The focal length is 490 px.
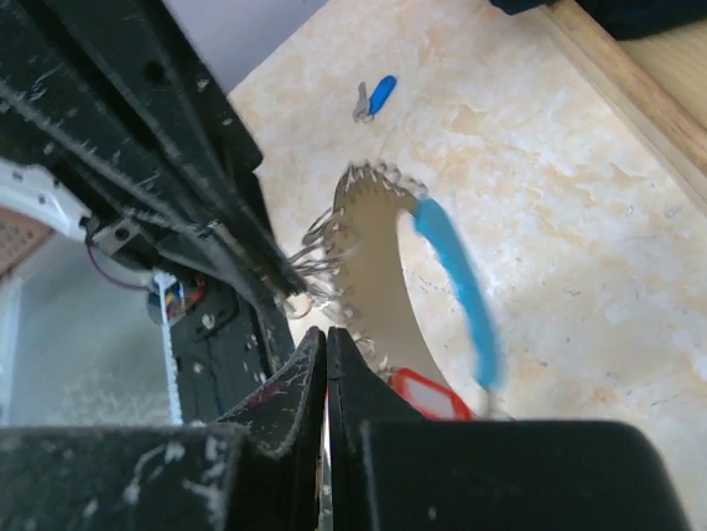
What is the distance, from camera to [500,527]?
0.029 meters

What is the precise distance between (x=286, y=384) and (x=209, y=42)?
0.709 meters

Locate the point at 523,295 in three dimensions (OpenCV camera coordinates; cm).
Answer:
(12.4, 2.2, 35.7)

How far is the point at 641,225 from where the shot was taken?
0.330m

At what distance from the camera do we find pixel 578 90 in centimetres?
39.4

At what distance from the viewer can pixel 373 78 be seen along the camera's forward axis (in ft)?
1.762

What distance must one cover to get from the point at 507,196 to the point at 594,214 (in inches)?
2.70

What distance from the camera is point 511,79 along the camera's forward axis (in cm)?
43.3

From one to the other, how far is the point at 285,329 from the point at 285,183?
0.172 meters

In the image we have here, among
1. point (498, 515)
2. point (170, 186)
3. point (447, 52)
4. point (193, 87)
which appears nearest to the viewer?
point (498, 515)

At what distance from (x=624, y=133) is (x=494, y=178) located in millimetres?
98

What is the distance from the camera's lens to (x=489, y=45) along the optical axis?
0.463m

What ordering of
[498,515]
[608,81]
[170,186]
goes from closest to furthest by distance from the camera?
[498,515] < [170,186] < [608,81]

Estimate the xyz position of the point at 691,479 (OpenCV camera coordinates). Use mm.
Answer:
(186, 118, 267)

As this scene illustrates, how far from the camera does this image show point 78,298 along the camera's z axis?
71.2cm

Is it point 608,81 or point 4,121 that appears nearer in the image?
point 4,121

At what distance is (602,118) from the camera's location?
1.228 feet

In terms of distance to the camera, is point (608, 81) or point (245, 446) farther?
point (608, 81)

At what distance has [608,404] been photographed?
0.302 metres

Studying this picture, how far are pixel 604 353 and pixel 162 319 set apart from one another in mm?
475

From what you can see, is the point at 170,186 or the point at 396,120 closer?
the point at 170,186

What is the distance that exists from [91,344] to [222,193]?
60.6 centimetres

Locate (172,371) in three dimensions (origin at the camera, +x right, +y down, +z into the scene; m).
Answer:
(-0.201, 0.118, 0.532)
